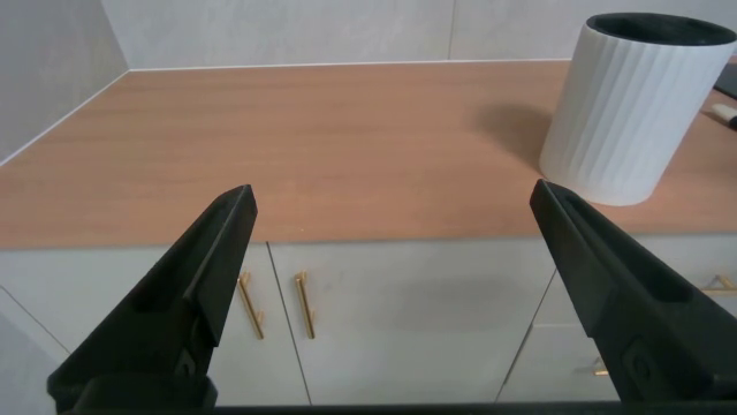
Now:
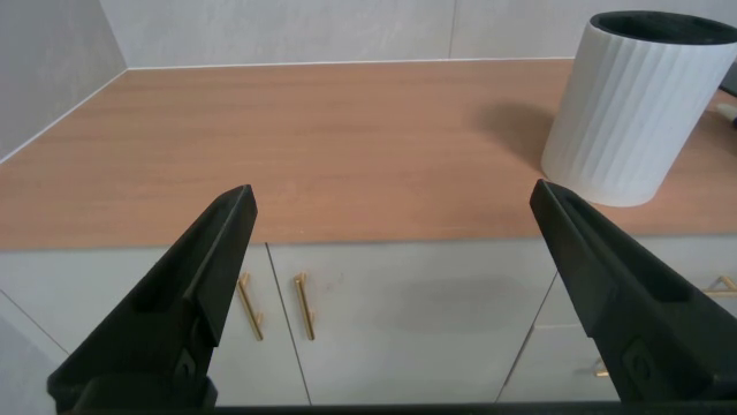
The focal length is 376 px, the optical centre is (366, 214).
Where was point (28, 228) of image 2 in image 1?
[31, 227]
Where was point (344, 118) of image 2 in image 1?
[344, 118]
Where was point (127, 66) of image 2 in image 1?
[128, 67]
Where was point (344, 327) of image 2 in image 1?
[344, 326]
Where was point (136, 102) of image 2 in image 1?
[137, 102]
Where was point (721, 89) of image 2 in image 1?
[716, 89]
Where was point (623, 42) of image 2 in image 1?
[619, 43]
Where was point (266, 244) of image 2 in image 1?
[267, 243]
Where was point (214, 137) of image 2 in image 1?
[215, 138]
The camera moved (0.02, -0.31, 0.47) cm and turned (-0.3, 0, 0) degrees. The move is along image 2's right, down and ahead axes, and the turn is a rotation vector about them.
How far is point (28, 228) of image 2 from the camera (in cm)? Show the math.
Same point in image 1: (31, 227)
Lens distortion: small
With the camera's turn undone = (31, 227) rotated by (0.3, 0, 0) degrees = (31, 225)
Parallax in x = 31 - 28 = 3 px, too small to triangulate
Estimated depth ≈ 43.9 cm
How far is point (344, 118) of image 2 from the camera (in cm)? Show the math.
Same point in image 1: (344, 118)
Lens distortion: small
With the camera's turn undone = (344, 118) rotated by (0.3, 0, 0) degrees = (344, 116)
Parallax in y = 116 - 118 = -2 px, too small to triangulate
Estimated depth ≈ 65.8 cm
